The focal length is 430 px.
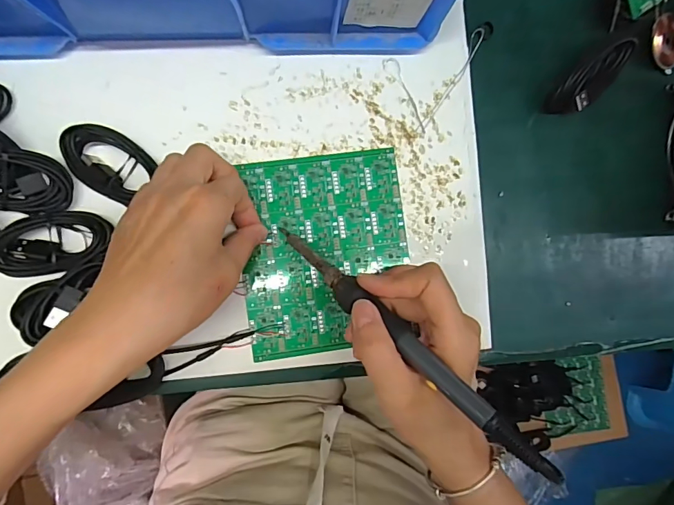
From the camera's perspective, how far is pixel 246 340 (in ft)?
1.027

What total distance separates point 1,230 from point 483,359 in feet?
1.160

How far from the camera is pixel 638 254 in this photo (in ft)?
1.133

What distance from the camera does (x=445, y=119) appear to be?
0.334m

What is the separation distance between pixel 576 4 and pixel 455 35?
102 millimetres

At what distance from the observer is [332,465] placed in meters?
0.380

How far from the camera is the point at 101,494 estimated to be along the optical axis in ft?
2.743

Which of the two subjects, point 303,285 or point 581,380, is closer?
point 303,285

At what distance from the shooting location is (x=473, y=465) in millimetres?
280

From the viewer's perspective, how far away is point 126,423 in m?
0.914

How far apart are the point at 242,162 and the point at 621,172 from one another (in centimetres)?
30.3

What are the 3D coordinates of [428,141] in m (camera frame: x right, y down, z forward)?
(0.071, -0.086, 0.333)

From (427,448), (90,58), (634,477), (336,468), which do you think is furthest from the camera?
(634,477)

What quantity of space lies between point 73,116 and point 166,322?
19.2 cm

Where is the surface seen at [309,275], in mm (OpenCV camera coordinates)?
(-21, 17, 321)

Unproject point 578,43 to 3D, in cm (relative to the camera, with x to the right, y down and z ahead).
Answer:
(18.7, -16.2, 33.4)

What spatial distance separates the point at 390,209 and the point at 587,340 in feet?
0.604

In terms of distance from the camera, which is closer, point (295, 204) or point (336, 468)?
point (295, 204)

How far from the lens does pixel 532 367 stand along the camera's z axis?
822 millimetres

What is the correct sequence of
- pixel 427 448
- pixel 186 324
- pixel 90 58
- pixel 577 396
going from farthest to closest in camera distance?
pixel 577 396
pixel 90 58
pixel 427 448
pixel 186 324

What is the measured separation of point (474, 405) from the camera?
9.10 inches

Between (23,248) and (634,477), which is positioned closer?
(23,248)

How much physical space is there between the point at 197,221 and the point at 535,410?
78.4 cm
